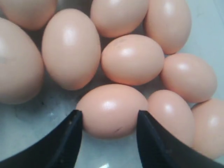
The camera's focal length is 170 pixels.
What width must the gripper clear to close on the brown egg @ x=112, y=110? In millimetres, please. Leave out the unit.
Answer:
48
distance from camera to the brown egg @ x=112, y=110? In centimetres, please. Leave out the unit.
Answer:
11.2
